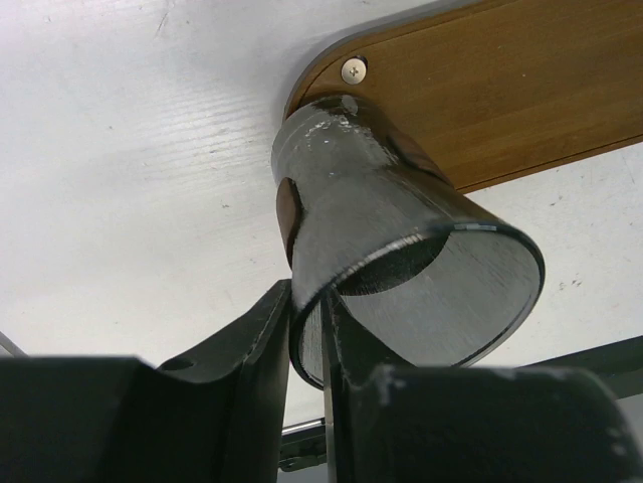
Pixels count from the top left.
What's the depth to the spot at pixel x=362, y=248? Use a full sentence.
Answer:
The distance between the camera and the spot at pixel x=362, y=248 comes out to 4.0 inches.
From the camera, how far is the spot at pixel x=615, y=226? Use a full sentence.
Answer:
From the lens, the spot at pixel x=615, y=226 is about 12.2 inches away.
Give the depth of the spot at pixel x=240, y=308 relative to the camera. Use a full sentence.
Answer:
Along the camera's viewing axis, the spot at pixel x=240, y=308 is 11.8 inches out.
